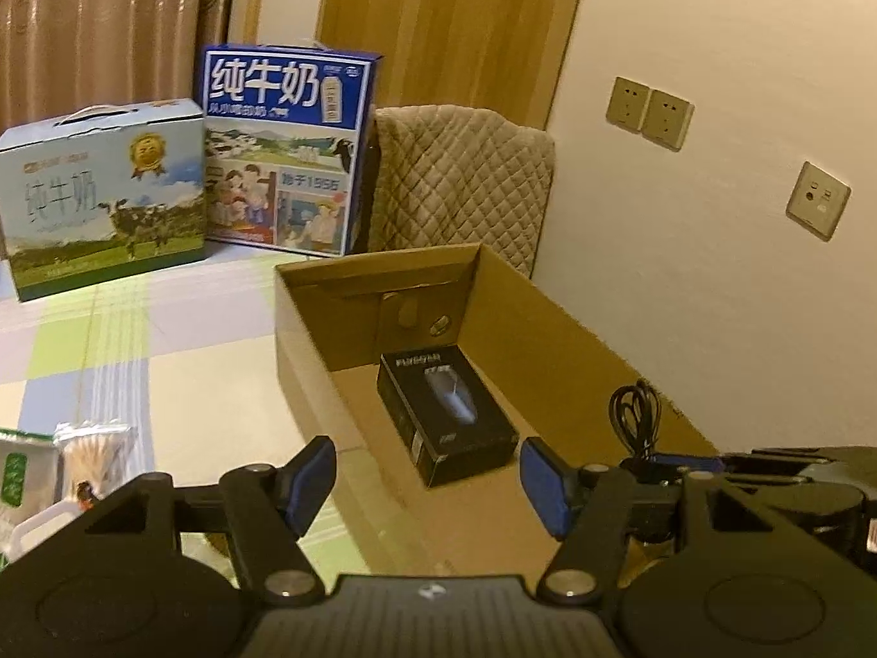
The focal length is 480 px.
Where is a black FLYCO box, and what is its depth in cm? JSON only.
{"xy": [448, 419], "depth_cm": 39.0}
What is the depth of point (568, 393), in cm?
41.1
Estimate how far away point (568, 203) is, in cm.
91.8
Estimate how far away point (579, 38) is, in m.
0.784
